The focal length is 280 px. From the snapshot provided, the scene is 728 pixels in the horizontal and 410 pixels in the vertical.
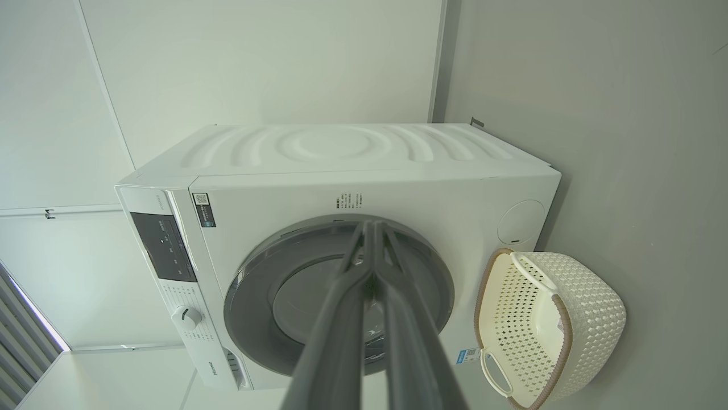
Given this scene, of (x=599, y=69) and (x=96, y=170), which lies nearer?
(x=599, y=69)

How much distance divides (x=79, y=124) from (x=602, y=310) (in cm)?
141.1

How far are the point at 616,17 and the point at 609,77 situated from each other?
0.09 m

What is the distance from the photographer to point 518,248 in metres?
0.58

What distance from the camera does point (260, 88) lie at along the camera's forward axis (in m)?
0.90

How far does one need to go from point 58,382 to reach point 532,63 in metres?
2.04

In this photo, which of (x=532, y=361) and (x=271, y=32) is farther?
(x=271, y=32)

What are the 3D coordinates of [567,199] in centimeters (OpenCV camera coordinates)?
(40.5, -1.2, 53.9)

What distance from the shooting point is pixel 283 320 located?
55.1cm

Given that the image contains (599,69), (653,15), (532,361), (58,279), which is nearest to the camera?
(653,15)

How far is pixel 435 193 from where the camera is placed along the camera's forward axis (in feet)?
1.61

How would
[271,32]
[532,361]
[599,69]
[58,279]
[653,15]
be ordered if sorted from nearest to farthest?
[653,15] < [599,69] < [532,361] < [271,32] < [58,279]

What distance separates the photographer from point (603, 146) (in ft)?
1.51

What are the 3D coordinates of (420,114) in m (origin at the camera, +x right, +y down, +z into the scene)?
(0.212, -0.329, 1.006)

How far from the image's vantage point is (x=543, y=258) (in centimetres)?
49.6

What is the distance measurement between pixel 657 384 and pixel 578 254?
222 millimetres

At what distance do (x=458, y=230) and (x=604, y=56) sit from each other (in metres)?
0.39

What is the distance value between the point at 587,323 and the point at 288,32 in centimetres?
99.9

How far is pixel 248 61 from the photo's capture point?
85.7 cm

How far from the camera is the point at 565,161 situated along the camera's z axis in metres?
0.54

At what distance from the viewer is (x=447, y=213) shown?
0.51 m

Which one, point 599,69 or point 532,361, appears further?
point 532,361

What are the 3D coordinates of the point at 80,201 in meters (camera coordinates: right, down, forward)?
(-1.003, -0.014, 0.948)
